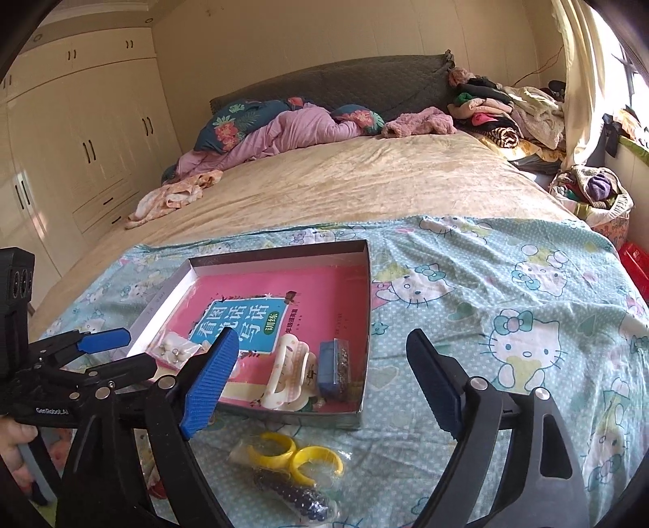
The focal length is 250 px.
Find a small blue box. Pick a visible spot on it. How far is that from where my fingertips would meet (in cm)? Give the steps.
Where the fingertips would meet: at (324, 335), depth ≈ 12.9 cm
Small blue box: at (331, 365), depth ≈ 18.3 cm
Forward = object depth − fingertip depth = 18.3 − 12.9 = 5.4 cm
Right of the fingertips ≈ 0.6 cm
Down from the fingertips ≈ 4.0 cm
Distance = √(forward² + right² + down²) = √(5.4² + 0.6² + 4.0²) = 6.7 cm
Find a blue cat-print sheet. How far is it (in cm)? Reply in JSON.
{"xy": [506, 293], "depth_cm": 23.3}
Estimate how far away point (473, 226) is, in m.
0.353
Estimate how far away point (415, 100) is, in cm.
146.4
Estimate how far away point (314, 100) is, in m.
1.655
